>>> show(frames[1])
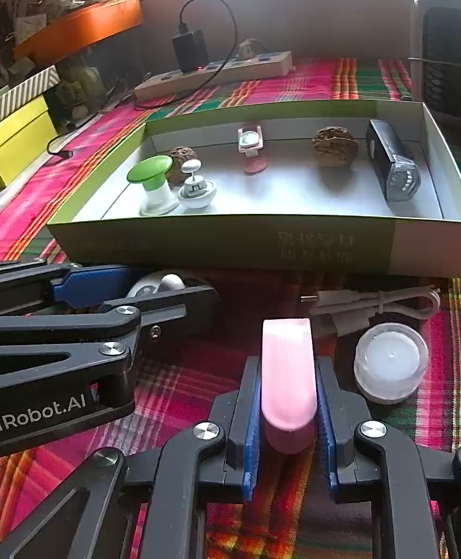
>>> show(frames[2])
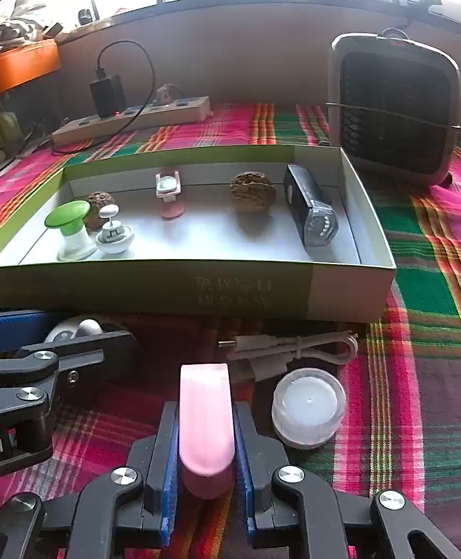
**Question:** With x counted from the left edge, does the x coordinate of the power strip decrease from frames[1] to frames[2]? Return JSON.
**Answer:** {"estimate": "yes"}

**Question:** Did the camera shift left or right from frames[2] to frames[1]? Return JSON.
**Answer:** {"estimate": "left"}

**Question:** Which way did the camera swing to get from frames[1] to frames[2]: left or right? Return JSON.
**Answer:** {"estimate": "right"}

